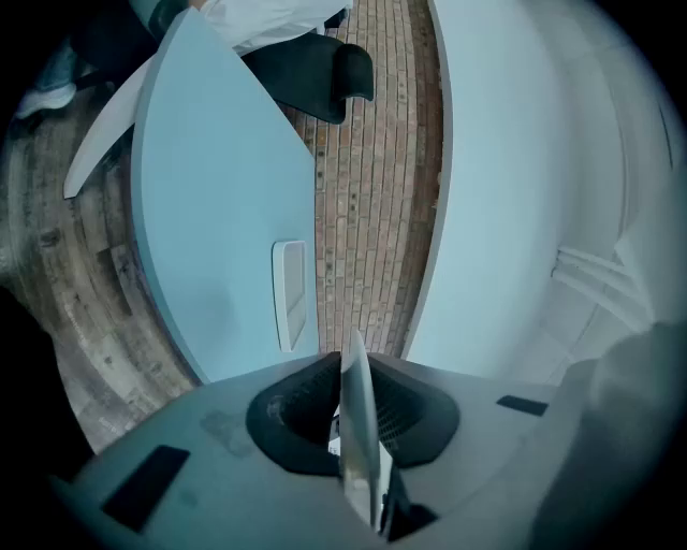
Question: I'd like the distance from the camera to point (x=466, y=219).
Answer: About 72.7 cm.

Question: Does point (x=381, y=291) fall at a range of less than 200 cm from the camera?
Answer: yes

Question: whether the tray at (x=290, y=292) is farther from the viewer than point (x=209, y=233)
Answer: yes

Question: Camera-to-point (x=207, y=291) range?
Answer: About 17.7 cm from the camera.

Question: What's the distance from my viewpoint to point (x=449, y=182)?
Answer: I'd say 66.5 cm.

